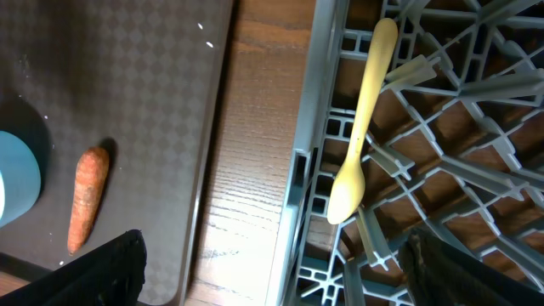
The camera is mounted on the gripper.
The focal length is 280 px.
If the gripper moved right, as seen from its wrist camera, would that carry it toward the carrot?
Answer: no
Suppose a grasp at the current spot misses the carrot. Seen from the camera, which side of the empty grasp is the carrot on, right or left?
Answer: left
Would turning the camera left reduce the error in centring the brown serving tray @ (110,63)?
Answer: yes
